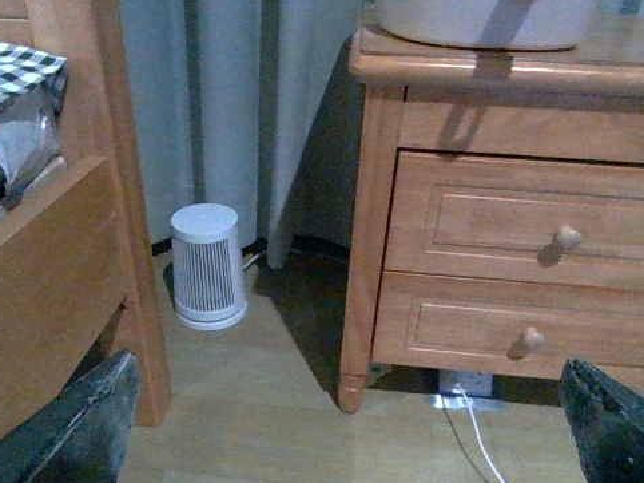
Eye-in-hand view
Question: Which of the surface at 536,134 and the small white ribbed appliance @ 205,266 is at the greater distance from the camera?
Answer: small white ribbed appliance @ 205,266

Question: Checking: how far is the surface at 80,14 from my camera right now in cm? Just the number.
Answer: 43.2

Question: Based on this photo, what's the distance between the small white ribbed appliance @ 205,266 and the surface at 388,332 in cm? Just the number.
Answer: 34.3

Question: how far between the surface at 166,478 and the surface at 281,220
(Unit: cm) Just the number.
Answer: 45.5

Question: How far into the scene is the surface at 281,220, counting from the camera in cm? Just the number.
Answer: 93.6

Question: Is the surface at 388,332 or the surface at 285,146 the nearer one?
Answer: surface at 388,332

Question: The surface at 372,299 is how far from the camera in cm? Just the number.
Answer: 64.0

